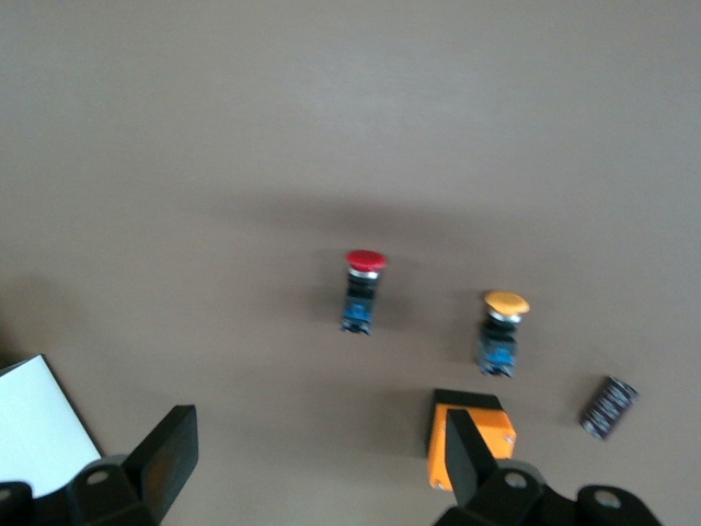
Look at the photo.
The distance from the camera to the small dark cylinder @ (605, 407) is 440 millimeters.
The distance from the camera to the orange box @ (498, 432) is 408 millimeters.
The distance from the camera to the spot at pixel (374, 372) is 467 millimeters.
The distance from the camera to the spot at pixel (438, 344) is 454 millimeters.
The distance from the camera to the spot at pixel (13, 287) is 468 millimeters.
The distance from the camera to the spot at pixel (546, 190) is 405 millimeters.
